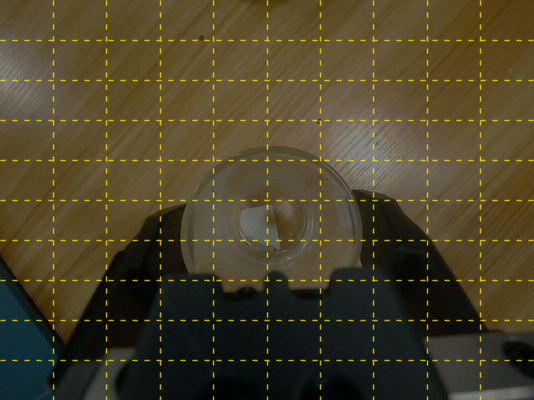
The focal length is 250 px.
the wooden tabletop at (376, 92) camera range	17.3 centimeters
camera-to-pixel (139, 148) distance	17.2 centimeters
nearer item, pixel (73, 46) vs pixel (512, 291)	Pixel (73, 46)
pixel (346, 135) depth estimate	17.6 centimeters
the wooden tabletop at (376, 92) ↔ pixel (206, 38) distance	12.2 centimeters
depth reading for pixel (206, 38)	16.6 centimeters
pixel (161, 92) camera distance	16.9 centimeters
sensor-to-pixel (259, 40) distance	16.8 centimeters
